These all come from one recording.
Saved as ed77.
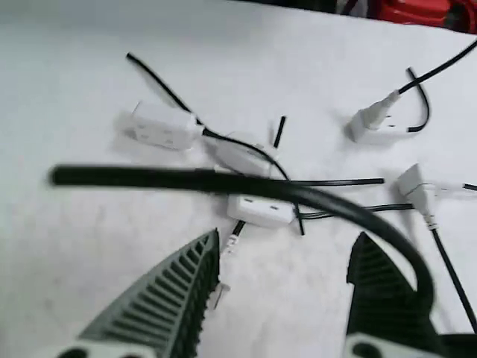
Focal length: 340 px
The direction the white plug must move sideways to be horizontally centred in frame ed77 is left.
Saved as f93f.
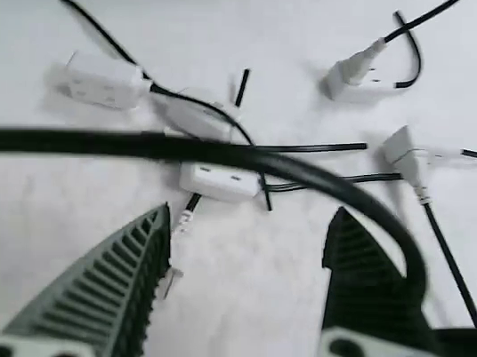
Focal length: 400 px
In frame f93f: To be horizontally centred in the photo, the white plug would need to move left.
